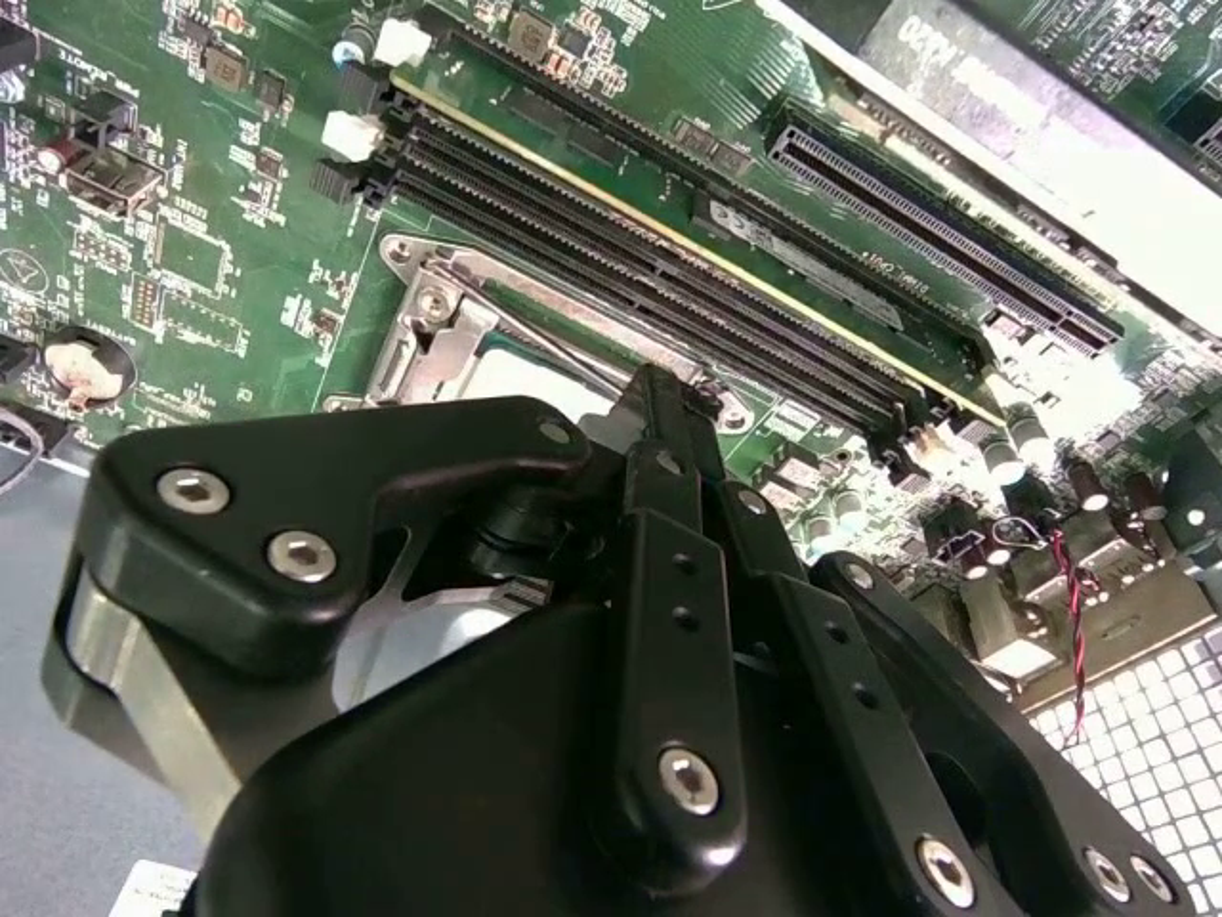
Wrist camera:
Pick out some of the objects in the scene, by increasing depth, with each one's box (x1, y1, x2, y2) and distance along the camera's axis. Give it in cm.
green motherboard: [0, 0, 1222, 588]; 17.4 cm
silver metal bar: [380, 233, 705, 382]; 17.9 cm
white metal mesh: [1033, 629, 1222, 917]; 18.5 cm
red and black wire: [1050, 529, 1100, 747]; 20.8 cm

